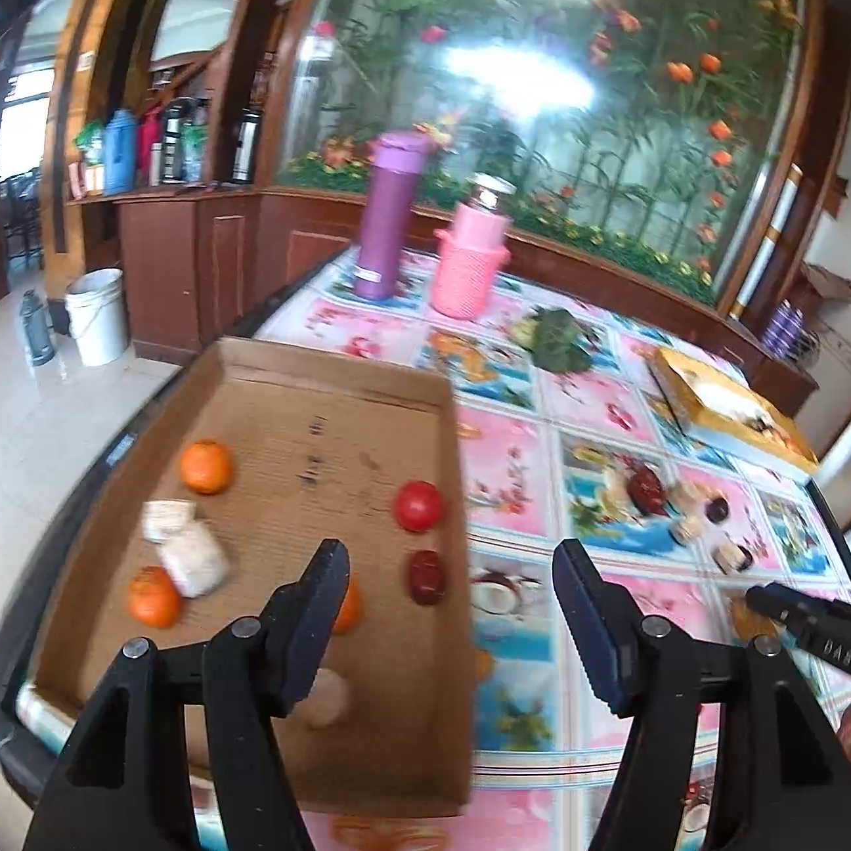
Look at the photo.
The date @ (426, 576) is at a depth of 21.1 centimetres.
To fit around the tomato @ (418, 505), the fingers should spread 3.2 centimetres.
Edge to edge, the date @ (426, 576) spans 2.3 centimetres.
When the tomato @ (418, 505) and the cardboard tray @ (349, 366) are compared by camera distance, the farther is the cardboard tray.
